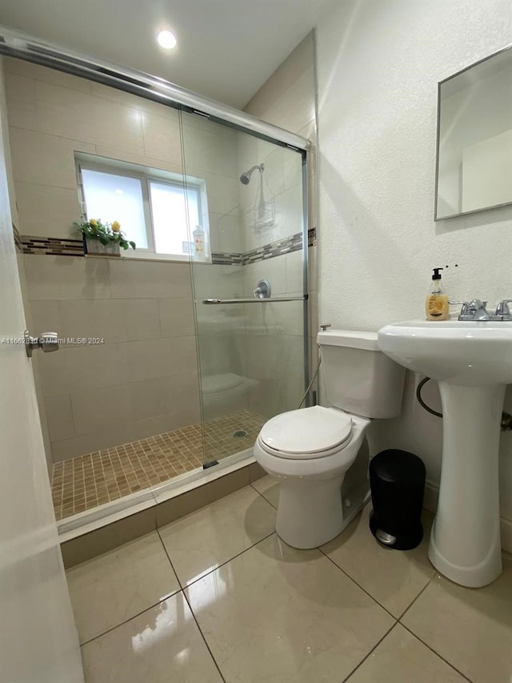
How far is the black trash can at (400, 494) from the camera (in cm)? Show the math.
Edge pixels: (398, 449), (398, 550)
Physical span ≈ 39.1 cm
Apparent span = 550 − 449 = 101 px
Focal length ≈ 280 px
Distance from the camera = focal length × physical span ÷ apparent span = 280 × 39.1 ÷ 101 = 108.4 cm
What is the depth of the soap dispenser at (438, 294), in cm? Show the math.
Edge pixels: (437, 267), (437, 321)
Physical span ≈ 20.0 cm
Apparent span = 321 − 267 = 54 px
Distance from the camera = focal length × physical span ÷ apparent span = 280 × 20.0 ÷ 54 = 103.7 cm
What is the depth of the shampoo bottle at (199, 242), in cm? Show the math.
Edge pixels: (197, 224), (201, 260)
Physical span ≈ 21.2 cm
Apparent span = √((201 − 197)² + (260 − 224)²) = 36 px
Distance from the camera = focal length × physical span ÷ apparent span = 280 × 21.2 ÷ 36 = 164.9 cm
